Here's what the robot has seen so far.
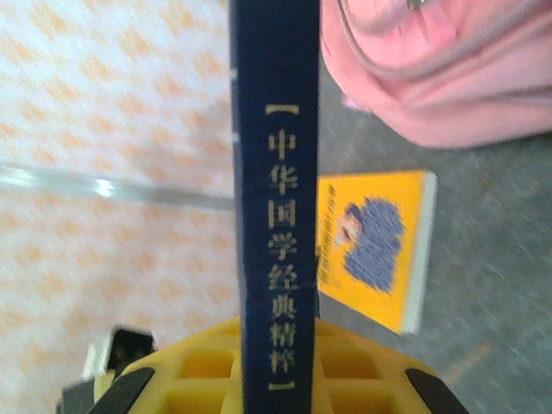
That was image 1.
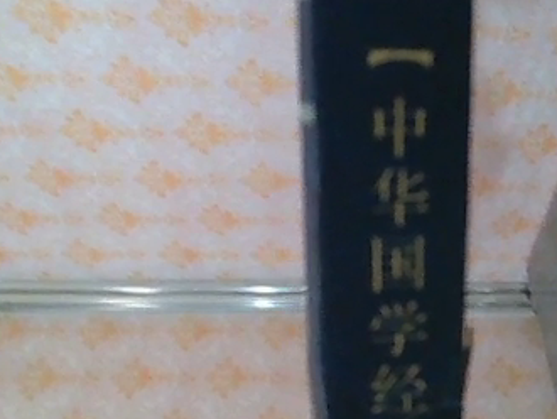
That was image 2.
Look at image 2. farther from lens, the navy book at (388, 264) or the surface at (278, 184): the surface at (278, 184)
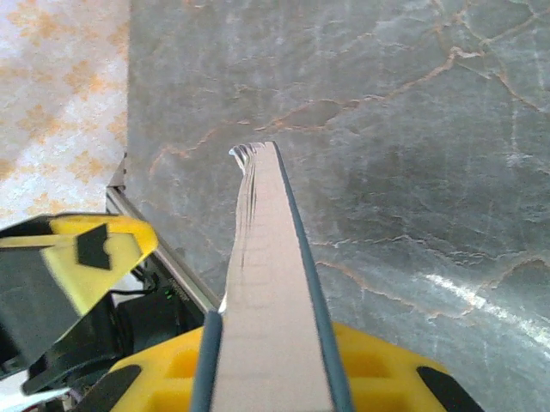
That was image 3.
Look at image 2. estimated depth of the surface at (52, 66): 68.5 cm
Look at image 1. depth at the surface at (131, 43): 56.4 cm
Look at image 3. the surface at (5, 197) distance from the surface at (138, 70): 30.4 cm
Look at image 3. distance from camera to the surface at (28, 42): 46.4 cm
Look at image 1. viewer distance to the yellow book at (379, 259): 32.7 cm
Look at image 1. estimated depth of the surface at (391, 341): 31.9 cm
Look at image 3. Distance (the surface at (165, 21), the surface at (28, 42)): 24.7 cm
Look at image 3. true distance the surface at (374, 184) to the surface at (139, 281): 40.8 cm
